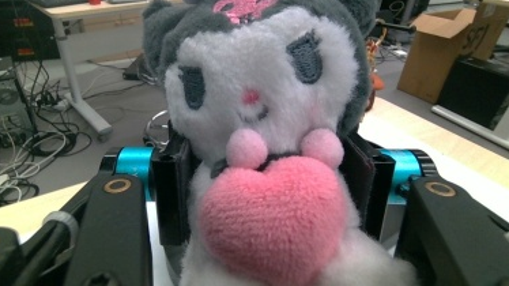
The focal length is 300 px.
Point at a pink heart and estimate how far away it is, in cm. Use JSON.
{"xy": [274, 211], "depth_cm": 5.9}
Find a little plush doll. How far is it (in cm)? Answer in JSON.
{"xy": [256, 51], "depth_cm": 7.4}
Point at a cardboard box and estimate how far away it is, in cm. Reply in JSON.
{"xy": [459, 33], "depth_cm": 168.4}
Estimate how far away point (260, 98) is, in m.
0.076
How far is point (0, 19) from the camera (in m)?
2.088
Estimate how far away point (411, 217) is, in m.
0.066
